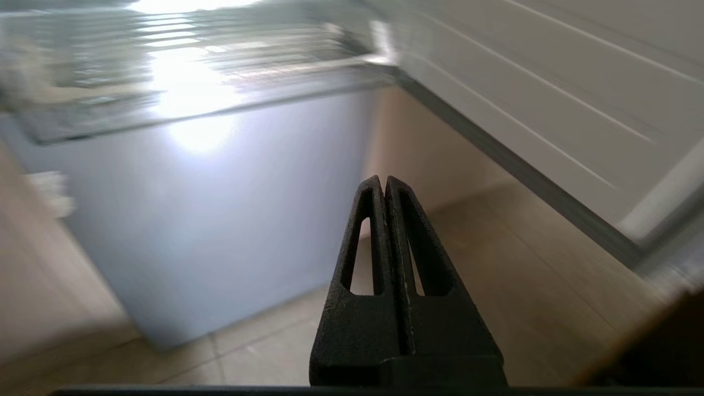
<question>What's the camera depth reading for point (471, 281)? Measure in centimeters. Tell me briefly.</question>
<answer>The camera is 125.3 cm from point (471, 281).</answer>
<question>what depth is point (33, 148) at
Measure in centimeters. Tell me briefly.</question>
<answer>That's 48.8 cm.</answer>
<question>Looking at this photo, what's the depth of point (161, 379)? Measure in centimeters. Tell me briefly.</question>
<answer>The depth is 93.4 cm.</answer>
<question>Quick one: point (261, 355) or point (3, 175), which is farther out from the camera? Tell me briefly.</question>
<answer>I think point (261, 355).</answer>
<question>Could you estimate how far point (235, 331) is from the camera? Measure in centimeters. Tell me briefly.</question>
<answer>104.2 cm, roughly.</answer>
